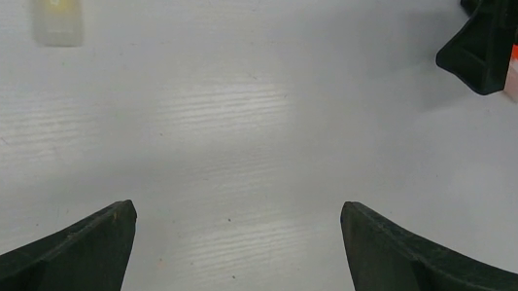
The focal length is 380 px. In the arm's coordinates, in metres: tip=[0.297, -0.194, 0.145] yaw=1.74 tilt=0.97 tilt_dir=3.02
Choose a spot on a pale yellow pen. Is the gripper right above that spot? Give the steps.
Pale yellow pen: at (58, 27)
Going straight down, the gripper lands at: (170, 194)
Gap right in the image ≈ -0.074 m
Gap up in the image ≈ 0.109 m
Image right, in the arm's axes = (cos(yaw), sin(yaw)) = (cos(1.74), sin(1.74)) = (-0.168, 0.986)
Image up, in the arm's axes = (-sin(yaw), cos(yaw)) = (-0.986, -0.168)
Move = gap right · image right + gap up · image up = -0.074 · (-0.168, 0.986) + 0.109 · (-0.986, -0.168) = (-0.095, -0.091) m
Target = tip + move = (0.297, -0.194) + (-0.095, -0.091) = (0.202, -0.285) m
Distance to move = √((-0.095)² + (-0.091)²) = 0.132 m
Lined up (within 0.02 m)? 0.132 ≥ 0.02, so no
